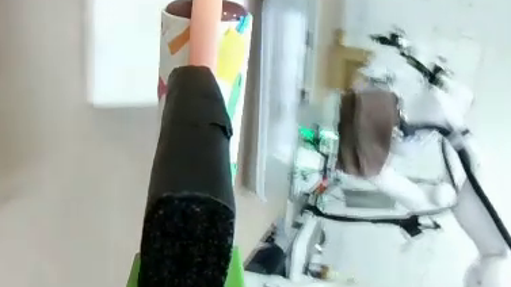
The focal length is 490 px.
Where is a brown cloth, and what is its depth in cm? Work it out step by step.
Location: (370, 111)
Edges: (366, 176), (369, 91)
Span in pixels = √((369 - 366)² + (176 - 91)²) = 85 px
Physical span ≈ 14.4 cm
Distance = focal length · physical span / span in pixels = 490 · 14.4 / 85 = 83.0 cm
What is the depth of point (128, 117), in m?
0.41
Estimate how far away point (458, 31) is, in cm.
320.8
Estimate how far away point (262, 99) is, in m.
0.78
